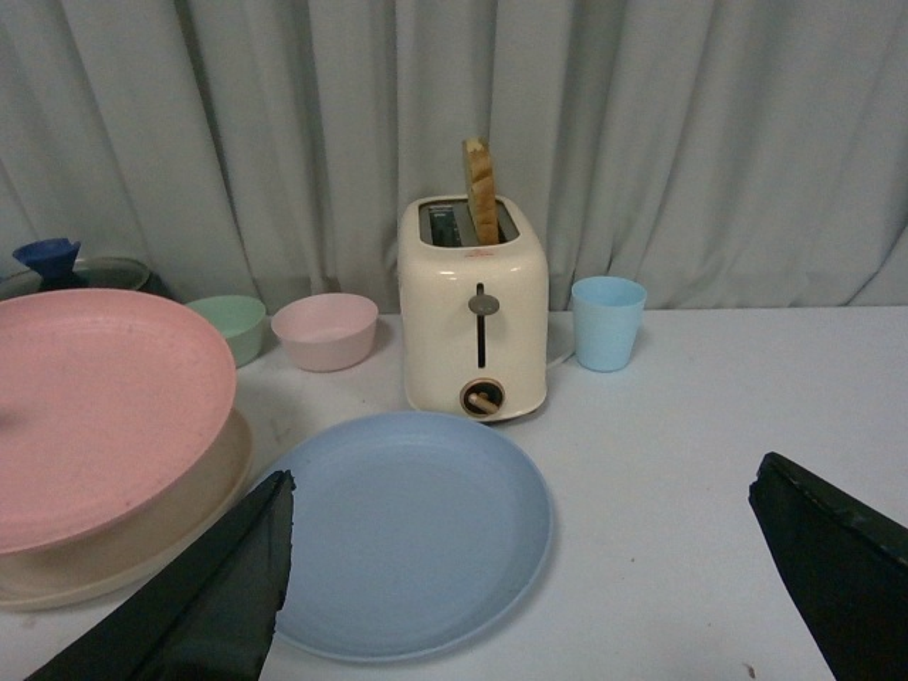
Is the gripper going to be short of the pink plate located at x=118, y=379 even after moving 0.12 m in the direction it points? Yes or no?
Yes
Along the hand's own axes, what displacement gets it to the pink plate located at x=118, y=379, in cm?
Left 26.6 cm / down 16.6 cm / forward 28.2 cm
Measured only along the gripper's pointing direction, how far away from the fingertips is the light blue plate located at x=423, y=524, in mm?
223 mm
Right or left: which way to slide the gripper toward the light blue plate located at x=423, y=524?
Left
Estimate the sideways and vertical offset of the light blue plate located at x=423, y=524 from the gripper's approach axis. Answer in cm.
Left 3.2 cm / down 25.6 cm
